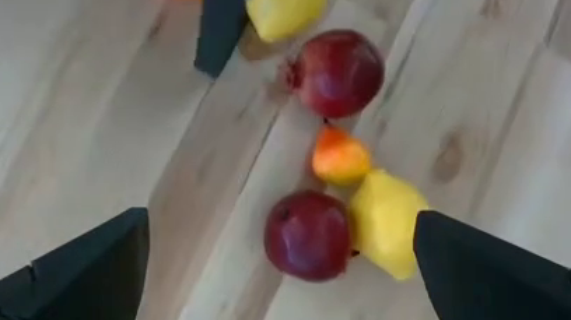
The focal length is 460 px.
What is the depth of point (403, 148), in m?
0.278
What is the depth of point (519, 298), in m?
0.072
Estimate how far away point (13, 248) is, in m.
0.237
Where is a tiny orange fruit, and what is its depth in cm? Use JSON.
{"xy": [339, 155], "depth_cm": 24.6}
